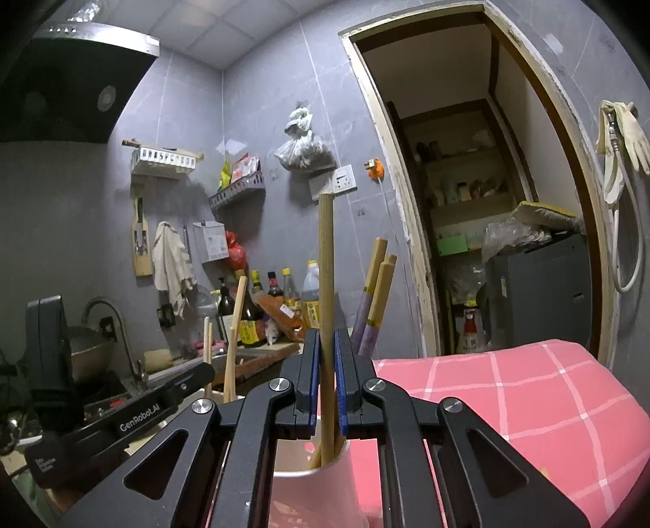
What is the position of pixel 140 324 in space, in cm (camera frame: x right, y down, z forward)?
(-61.4, 17.9, 66.9)

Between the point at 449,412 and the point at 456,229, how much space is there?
2060 mm

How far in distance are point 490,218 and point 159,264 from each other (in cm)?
215.5

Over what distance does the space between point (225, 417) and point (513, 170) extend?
2179mm

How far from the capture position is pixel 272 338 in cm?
83.2

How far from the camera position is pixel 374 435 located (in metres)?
0.067

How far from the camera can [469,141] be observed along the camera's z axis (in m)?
1.616

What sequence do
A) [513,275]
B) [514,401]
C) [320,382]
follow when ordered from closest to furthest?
1. [320,382]
2. [514,401]
3. [513,275]

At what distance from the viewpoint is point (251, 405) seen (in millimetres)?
70

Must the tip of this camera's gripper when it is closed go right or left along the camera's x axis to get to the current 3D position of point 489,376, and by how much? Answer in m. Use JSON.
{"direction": "right", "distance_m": 0.250}

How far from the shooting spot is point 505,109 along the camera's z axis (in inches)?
46.09

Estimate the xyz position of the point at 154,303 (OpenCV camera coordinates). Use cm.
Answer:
(-58.9, 11.2, 73.3)

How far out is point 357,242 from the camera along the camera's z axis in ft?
2.691

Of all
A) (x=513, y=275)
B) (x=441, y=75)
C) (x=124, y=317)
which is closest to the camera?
(x=124, y=317)

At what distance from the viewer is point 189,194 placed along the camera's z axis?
36.43 inches

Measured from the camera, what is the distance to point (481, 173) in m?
1.621

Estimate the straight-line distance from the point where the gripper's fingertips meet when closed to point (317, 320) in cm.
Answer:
68.7

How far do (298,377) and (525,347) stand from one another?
450 millimetres

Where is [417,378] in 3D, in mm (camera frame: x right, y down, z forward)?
(153, 173, 357)

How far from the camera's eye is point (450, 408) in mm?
62

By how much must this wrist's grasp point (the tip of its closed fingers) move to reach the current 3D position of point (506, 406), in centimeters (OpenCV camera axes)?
(22.8, 13.2, 8.3)

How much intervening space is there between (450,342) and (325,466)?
1.701 meters

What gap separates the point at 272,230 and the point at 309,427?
96.5cm

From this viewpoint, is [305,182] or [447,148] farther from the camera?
[447,148]

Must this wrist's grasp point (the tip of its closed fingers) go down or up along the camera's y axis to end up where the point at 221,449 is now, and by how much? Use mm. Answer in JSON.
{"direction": "down", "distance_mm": 22}

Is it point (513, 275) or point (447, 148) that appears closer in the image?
point (513, 275)

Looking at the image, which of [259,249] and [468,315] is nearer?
[259,249]
